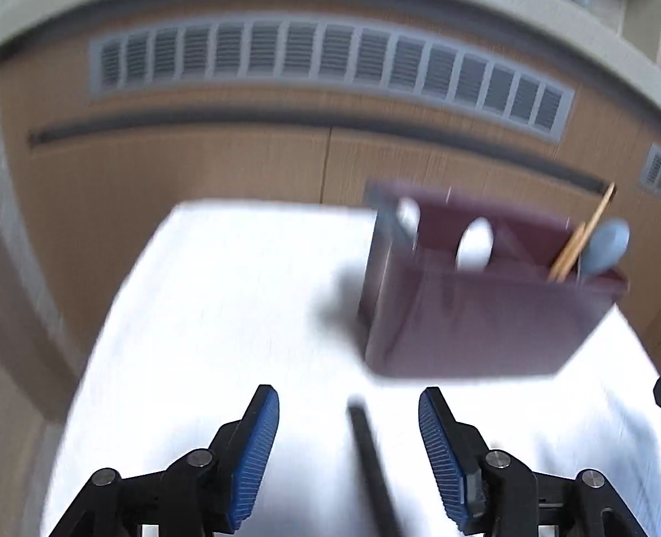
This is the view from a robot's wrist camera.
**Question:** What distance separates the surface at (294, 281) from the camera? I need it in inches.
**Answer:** 11.6 in

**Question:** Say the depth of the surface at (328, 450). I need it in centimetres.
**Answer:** 17.7 cm

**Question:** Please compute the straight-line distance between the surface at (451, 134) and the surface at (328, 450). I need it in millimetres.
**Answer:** 354 mm

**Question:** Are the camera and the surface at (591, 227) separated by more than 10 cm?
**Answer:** yes

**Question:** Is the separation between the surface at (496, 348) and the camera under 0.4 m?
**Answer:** yes

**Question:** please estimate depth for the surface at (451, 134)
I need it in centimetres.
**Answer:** 36.1 cm

